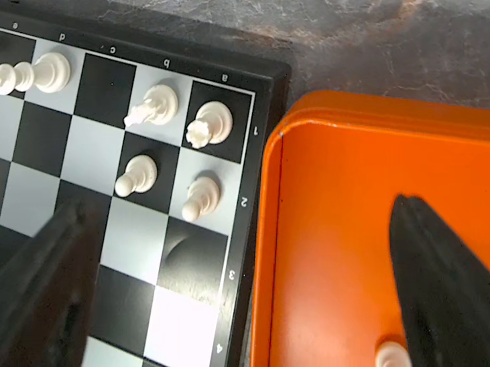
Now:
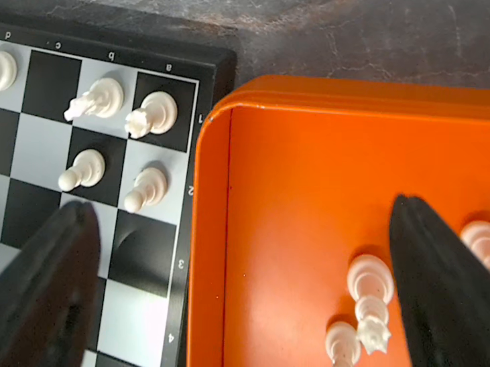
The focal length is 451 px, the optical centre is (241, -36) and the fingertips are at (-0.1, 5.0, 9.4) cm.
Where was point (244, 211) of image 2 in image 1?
[295, 226]
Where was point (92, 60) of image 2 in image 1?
[147, 66]
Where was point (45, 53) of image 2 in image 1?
[100, 57]
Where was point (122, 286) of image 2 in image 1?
[171, 293]
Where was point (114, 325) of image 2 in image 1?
[163, 332]
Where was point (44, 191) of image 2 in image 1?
[94, 194]
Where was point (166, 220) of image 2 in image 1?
[218, 230]
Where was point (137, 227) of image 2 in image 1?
[187, 235]
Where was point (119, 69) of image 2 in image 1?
[174, 77]
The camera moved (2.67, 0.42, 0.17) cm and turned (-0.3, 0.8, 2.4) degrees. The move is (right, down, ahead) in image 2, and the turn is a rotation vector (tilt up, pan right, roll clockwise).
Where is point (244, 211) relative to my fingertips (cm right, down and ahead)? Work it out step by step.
Same point in image 1: (295, 226)
Lens distortion: small
Without the rotation = (295, 226) rotated by (0.3, -0.8, -2.4) degrees = (299, 220)
Disparity in x = 299 - 244 = 55 px
Pixels from centre = 299 - 241 = 58 px
Depth = (focal length * move right - pixels from centre * move ahead) / disparity = (451 * 2.67 - 58 * 0.17) / 55 = (1204.17 - 9.86) / 55 = 1194.31 / 55 = 21.7 cm
Right of the camera: about 0.1 cm
Down from the camera: about 11.2 cm
From the fingertips = (right, down, depth) - fingertips = (0.1, 11.2, 21.7) - (-0.1, 5.0, 9.4) = (0.2, 6.2, 12.3) cm
Would closing now pinch that exact spot? no
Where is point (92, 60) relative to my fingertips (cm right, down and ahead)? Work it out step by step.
Same point in image 1: (147, 66)
Lens distortion: small
Without the rotation = (147, 66) rotated by (0.3, -0.8, -2.4) degrees = (145, 68)
Disparity in x = 145 - 92 = 53 px
Pixels from centre = 145 - 241 = -96 px
Depth = (focal length * move right - pixels from centre * move ahead) / disparity = (451 * 2.67 - (-96) * 0.17) / 53 = (1204.17 - (-16.32)) / 53 = 1220.49 / 53 = 23.0 cm
Right of the camera: about -7.6 cm
Down from the camera: about 4.6 cm
From the fingertips = (right, down, depth) - fingertips = (-7.6, 4.6, 23.0) - (-0.1, 5.0, 9.4) = (-7.5, -0.4, 13.6) cm
Would closing now pinch that exact spot? no
